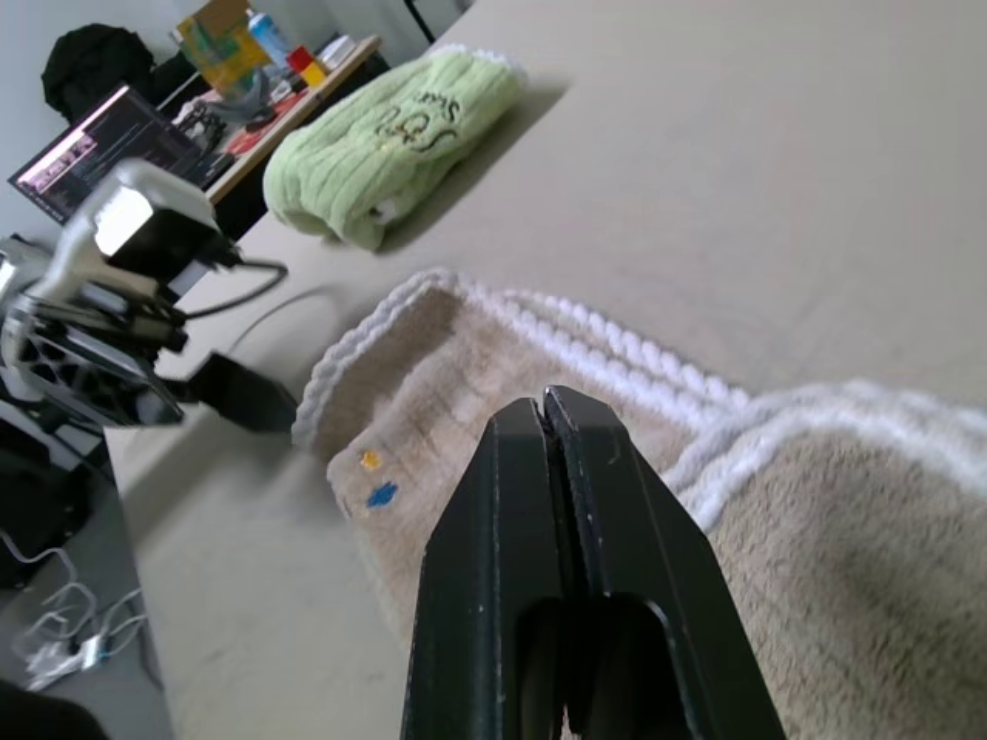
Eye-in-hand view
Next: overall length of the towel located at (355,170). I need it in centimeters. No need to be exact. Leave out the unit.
16
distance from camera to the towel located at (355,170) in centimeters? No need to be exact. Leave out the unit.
36
